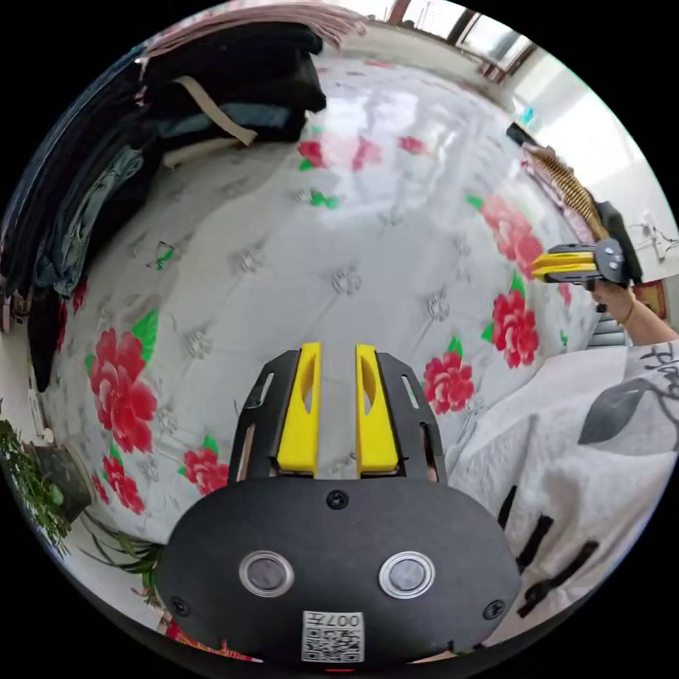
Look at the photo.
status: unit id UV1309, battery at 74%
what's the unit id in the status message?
the unit id is UV1309.

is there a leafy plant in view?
yes, there's a green leafy plant at the lower left.

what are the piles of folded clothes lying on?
a shiny, flower-patterned cover

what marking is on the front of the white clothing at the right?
it has a dark grey leaf shape with some black writing near it.

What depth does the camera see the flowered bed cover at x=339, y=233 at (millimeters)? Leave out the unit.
245

